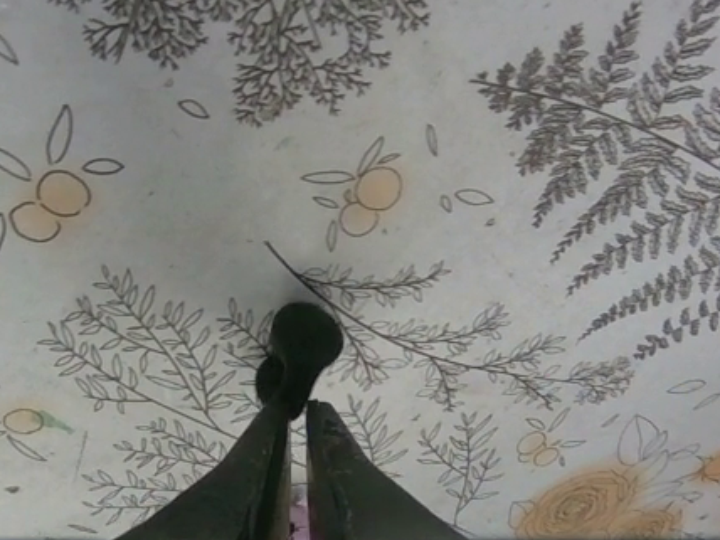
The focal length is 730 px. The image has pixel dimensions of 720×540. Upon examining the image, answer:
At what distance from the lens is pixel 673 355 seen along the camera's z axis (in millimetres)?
211

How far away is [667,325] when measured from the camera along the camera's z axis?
0.665 feet

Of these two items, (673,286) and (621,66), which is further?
(673,286)

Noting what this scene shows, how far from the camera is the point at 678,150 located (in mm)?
168

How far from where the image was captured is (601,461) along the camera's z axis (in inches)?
9.16

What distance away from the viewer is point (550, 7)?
0.14m

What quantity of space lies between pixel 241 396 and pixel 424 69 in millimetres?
85

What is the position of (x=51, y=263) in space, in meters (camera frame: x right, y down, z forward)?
(-0.060, -0.001, 0.137)

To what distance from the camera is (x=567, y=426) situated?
217 millimetres

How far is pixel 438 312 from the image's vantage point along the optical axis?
0.17 meters

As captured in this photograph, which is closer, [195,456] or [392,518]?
[392,518]

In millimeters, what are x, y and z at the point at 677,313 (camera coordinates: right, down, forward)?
(84, 12, 201)

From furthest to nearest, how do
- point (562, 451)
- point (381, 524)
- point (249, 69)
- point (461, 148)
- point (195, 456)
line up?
1. point (562, 451)
2. point (195, 456)
3. point (461, 148)
4. point (249, 69)
5. point (381, 524)

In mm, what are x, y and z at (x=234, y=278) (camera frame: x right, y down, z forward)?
(-27, 2, 152)

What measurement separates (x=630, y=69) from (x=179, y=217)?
0.09 metres

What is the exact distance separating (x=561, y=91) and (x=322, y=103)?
0.05 meters

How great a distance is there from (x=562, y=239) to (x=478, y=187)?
0.03m

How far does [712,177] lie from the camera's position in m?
0.18

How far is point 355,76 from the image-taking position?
0.444 ft

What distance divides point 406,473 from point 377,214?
3.51 inches

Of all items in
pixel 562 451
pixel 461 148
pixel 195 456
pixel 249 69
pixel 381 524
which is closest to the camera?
pixel 381 524

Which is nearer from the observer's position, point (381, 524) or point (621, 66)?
point (381, 524)
